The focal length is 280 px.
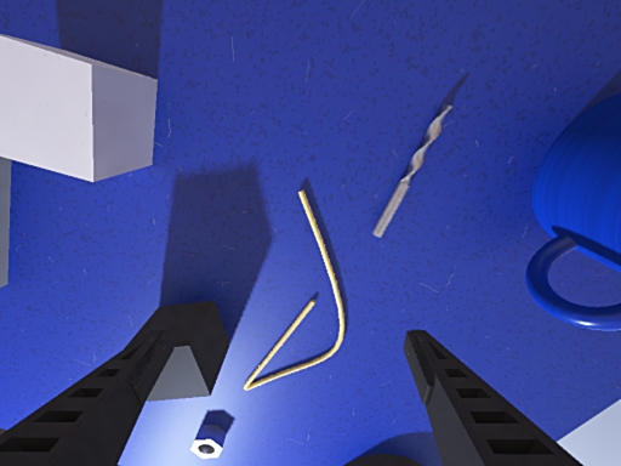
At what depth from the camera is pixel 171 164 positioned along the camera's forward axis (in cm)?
16.3

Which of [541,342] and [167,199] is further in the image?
[541,342]

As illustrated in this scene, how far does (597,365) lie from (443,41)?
0.269m

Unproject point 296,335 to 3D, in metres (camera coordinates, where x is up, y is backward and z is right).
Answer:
(-0.079, -0.213, -0.011)

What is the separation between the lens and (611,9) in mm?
130

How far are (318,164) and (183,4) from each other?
0.330 ft

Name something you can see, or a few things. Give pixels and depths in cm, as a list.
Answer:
- block (192, 350): 16.4 cm
- nut (209, 437): 24.6 cm

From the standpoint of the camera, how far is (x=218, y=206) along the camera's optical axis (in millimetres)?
173

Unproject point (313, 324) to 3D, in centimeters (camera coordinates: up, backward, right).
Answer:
(-6.9, -20.8, 0.2)

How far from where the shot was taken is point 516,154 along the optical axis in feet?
0.515

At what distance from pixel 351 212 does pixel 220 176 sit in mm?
83

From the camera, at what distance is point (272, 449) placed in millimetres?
270

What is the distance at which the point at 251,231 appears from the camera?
0.179m

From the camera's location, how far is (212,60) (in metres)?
0.142

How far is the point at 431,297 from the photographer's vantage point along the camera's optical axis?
19.6 centimetres

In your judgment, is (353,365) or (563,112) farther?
(353,365)

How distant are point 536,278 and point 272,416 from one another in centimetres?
23.5
